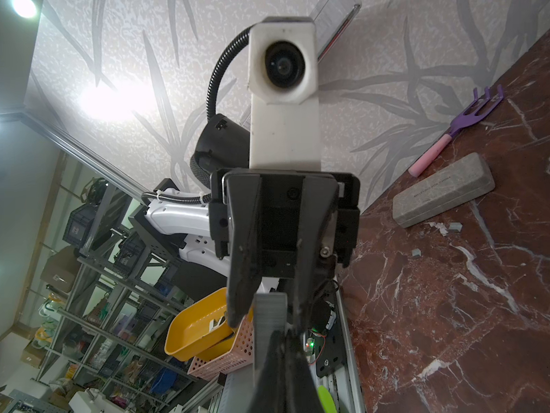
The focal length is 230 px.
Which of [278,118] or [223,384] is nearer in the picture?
[278,118]

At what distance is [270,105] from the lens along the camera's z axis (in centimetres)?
13.8

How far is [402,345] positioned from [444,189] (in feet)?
0.811

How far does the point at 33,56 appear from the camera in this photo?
25.68 inches

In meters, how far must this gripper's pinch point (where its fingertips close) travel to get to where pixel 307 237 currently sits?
0.041

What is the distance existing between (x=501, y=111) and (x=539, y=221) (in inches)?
10.10

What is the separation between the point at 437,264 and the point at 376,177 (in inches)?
14.45

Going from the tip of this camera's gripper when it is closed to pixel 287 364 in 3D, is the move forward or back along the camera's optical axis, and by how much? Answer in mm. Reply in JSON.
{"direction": "back", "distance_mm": 21}

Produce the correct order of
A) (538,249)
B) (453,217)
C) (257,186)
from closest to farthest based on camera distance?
(257,186) → (538,249) → (453,217)

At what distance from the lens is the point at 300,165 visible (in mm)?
159

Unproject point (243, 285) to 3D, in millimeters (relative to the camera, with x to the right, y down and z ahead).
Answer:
(-12, 27, 86)

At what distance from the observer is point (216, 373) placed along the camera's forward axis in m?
0.755

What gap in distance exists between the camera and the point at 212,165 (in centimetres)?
22.4

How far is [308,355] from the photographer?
478 mm

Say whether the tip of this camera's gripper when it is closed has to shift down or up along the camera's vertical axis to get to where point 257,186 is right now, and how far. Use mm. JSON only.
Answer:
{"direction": "up", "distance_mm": 61}

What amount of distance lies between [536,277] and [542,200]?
10.3 centimetres

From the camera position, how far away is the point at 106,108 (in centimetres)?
69.0

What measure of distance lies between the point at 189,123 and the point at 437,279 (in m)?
0.681

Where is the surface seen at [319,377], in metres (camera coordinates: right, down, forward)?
(0.083, 0.295, 0.424)

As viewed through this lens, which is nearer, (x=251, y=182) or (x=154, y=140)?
(x=251, y=182)

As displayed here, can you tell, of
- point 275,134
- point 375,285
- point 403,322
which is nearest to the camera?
point 275,134

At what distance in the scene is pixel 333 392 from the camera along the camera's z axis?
0.388 metres

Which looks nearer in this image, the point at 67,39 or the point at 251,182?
the point at 251,182

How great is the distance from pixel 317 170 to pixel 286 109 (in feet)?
0.145

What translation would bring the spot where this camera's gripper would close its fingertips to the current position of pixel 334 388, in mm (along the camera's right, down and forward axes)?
(101, 239, 298)

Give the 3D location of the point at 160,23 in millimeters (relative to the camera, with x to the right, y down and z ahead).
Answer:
(-282, -423, 586)

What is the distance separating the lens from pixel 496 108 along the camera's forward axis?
1.454 feet
